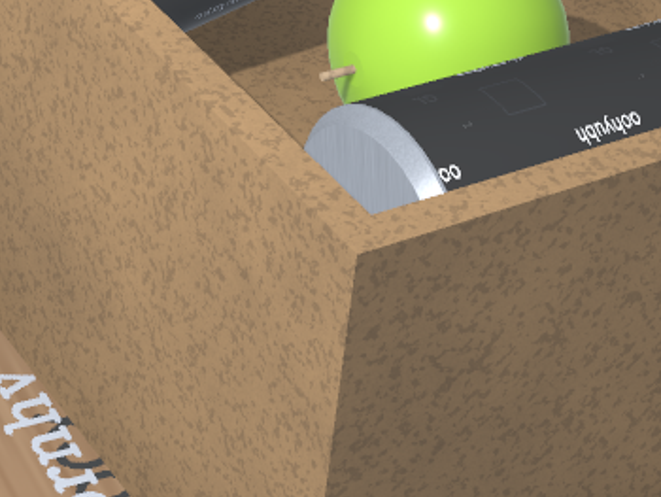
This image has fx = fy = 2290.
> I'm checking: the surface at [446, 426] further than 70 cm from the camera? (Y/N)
N.
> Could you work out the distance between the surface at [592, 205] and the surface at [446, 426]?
5.4 cm.
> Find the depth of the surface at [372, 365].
43.7 cm.
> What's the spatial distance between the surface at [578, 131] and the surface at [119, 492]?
13.7 cm.
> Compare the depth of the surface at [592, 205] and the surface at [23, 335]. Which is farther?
The surface at [23, 335].
